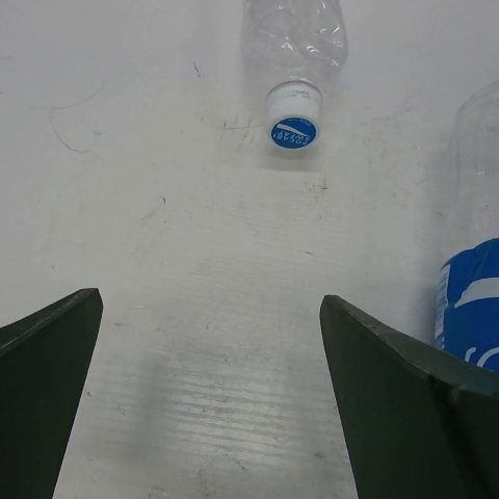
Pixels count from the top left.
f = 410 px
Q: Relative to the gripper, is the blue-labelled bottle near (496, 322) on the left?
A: no
